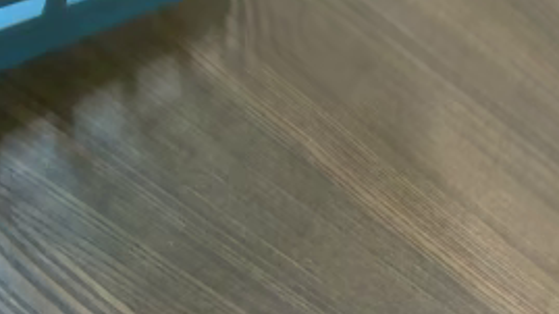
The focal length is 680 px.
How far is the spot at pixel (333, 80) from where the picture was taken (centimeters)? 39.4 centimeters
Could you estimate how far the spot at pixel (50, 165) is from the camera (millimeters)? 294 millimeters
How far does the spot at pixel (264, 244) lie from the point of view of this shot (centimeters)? 31.0 centimeters
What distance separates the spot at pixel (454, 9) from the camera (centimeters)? 49.4 centimeters
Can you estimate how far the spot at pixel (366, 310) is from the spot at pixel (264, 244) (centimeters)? 5.7 centimeters
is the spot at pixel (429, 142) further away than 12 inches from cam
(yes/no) yes
